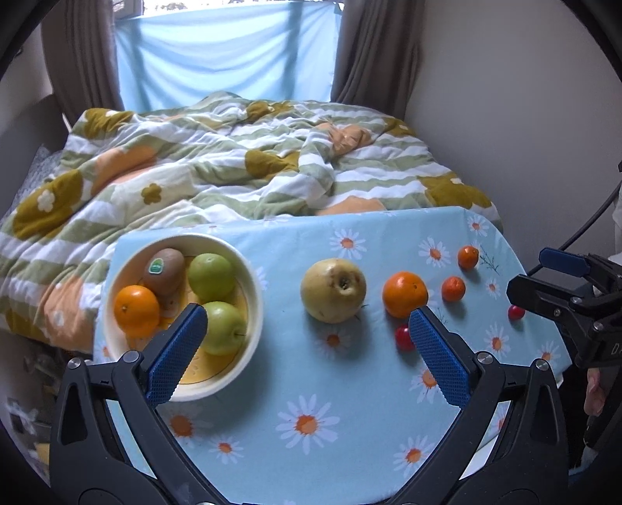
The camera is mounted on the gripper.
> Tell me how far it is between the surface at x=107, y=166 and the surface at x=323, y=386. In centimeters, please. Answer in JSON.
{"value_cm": 83.5}
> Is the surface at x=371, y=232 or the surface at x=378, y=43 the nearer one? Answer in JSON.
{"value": "surface at x=371, y=232"}
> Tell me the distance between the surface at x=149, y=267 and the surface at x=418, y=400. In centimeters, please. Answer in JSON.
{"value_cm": 34.6}
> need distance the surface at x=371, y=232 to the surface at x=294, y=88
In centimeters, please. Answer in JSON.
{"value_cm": 129.6}
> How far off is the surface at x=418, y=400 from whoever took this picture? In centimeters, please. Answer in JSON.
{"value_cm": 20.5}
